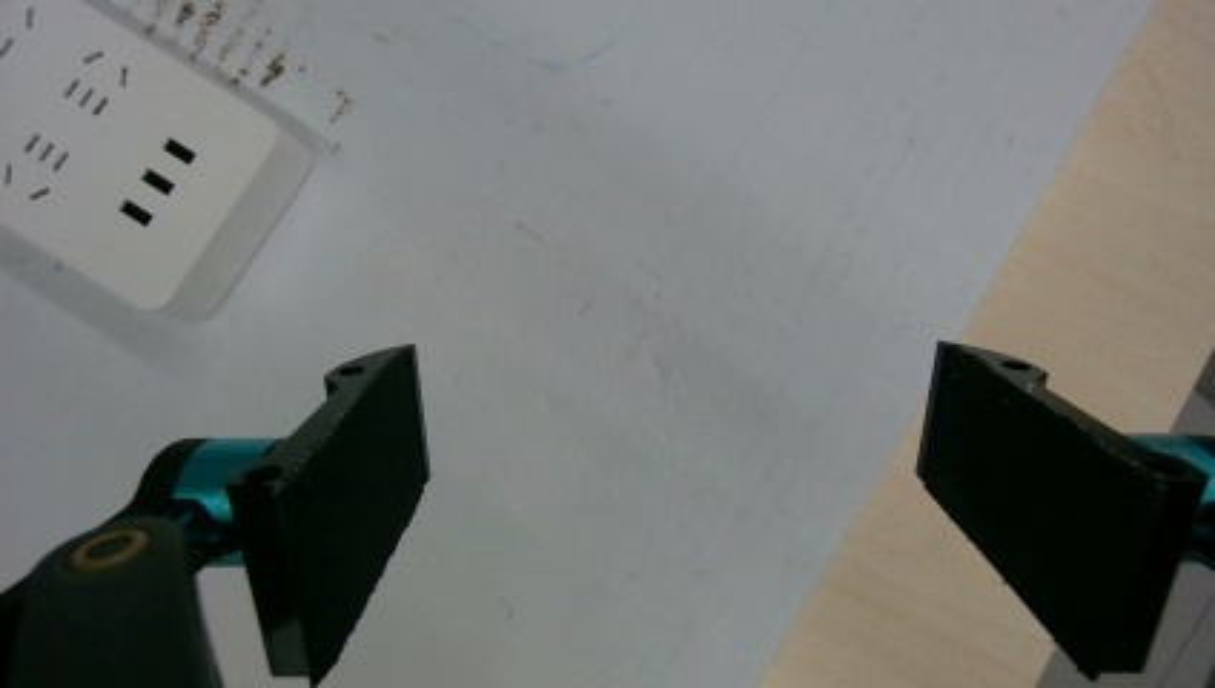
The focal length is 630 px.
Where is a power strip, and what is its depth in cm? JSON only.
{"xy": [153, 173], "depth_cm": 22.9}
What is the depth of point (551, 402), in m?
0.255
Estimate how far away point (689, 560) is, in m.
0.252
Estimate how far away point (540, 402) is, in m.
0.255
